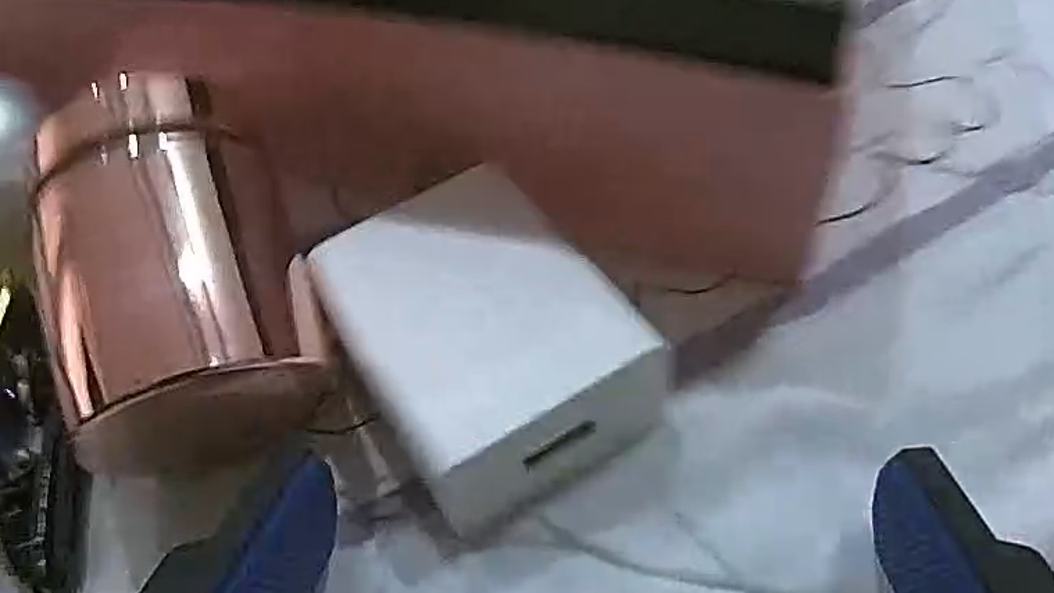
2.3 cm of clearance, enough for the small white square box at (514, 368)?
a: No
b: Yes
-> a
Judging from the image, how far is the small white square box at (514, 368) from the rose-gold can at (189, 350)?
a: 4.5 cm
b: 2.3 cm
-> a
